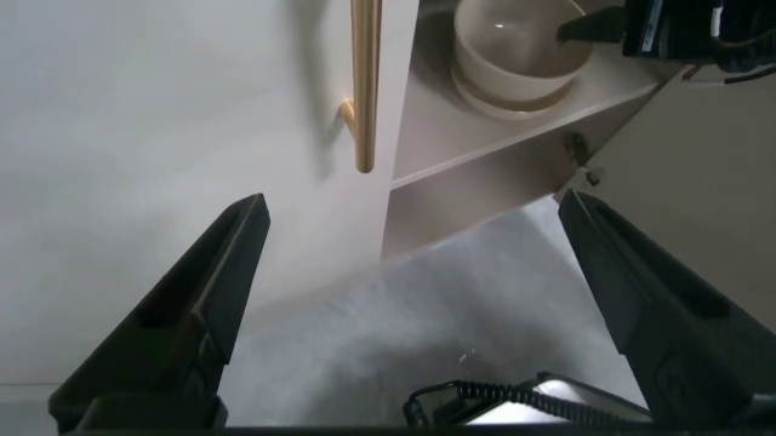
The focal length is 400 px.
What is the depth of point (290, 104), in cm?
20.3
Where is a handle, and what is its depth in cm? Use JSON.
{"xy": [359, 108], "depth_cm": 19.6}
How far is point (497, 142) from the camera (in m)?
0.45
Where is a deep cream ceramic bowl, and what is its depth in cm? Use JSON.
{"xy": [515, 44], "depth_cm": 47.6}
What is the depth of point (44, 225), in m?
0.20
